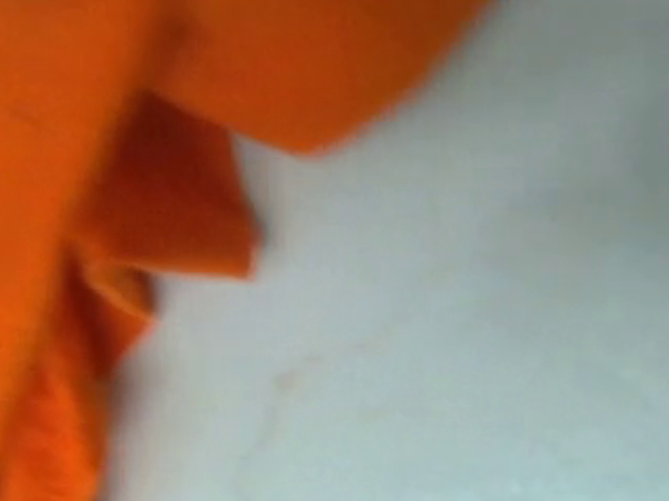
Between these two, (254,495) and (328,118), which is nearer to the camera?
(328,118)

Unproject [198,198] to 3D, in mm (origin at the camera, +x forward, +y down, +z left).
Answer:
(153, -10, 25)

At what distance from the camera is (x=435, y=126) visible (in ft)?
0.460

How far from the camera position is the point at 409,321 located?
0.148m

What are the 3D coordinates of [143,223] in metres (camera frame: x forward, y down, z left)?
(0.146, -0.005, 0.034)

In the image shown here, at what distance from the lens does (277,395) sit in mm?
163

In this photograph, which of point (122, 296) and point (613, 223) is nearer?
point (613, 223)

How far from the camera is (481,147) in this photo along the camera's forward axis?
138 mm

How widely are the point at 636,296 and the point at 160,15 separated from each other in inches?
3.39

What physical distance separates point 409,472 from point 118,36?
0.093 meters

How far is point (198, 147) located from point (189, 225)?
0.015 metres

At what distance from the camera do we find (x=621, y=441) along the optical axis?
138 mm

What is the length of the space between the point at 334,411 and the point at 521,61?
7.2 cm

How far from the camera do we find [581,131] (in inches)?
5.17

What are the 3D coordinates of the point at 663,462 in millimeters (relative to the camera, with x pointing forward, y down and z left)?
(135, 35, -53)

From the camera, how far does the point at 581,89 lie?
130mm

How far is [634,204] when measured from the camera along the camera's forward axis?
13.0 centimetres

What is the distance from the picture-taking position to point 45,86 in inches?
5.25

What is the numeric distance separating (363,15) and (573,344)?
63mm
